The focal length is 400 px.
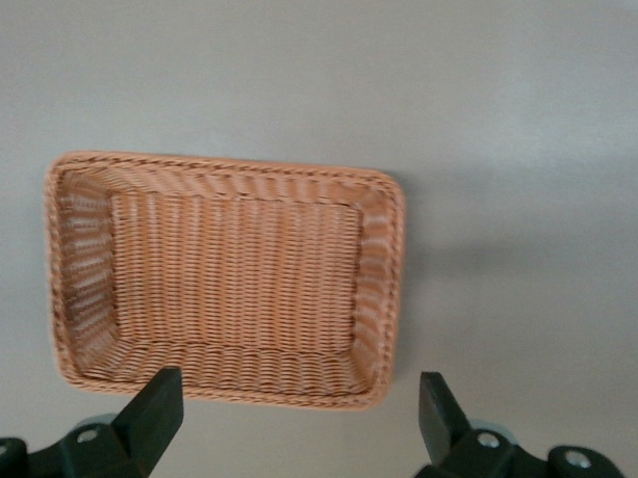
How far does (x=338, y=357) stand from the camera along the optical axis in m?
0.458

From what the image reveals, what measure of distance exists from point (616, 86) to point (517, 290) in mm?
240

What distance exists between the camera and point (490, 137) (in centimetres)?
42.9

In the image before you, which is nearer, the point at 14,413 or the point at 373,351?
the point at 373,351

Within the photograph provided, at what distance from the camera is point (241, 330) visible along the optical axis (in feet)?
1.519

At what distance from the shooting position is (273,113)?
0.430 metres

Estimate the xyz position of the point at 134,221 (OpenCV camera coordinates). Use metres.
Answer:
(-0.202, -0.019, 0.444)

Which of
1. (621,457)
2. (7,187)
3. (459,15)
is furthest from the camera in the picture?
(621,457)

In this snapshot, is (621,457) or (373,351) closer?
(373,351)

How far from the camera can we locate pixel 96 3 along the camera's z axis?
1.372 ft

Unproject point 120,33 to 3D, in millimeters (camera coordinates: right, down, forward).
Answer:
(-207, -214, 422)

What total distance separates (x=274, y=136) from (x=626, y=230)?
15.89 inches

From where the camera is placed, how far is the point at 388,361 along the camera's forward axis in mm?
408

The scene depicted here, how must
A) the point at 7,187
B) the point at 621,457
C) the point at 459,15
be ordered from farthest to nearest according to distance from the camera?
the point at 621,457 → the point at 7,187 → the point at 459,15

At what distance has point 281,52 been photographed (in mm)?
421

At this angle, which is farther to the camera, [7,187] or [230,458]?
[230,458]

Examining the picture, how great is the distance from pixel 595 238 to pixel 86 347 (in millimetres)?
570

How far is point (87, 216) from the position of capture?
423 millimetres

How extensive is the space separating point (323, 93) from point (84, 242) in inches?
11.59

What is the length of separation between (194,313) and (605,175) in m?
0.482

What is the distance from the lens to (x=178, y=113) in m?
0.432

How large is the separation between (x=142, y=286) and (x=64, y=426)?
0.208 meters

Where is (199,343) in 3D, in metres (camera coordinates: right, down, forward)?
(-0.138, 0.121, 0.467)
